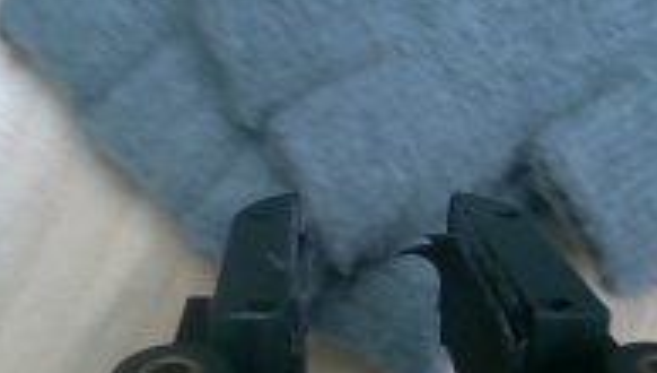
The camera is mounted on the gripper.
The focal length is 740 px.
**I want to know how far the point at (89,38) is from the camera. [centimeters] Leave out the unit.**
12.1

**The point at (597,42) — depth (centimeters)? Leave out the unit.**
12.1

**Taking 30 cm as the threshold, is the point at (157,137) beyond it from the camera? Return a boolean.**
false

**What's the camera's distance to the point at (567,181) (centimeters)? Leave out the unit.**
11.1

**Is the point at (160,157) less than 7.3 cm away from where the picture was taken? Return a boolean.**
false

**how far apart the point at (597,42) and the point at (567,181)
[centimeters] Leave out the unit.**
2.5

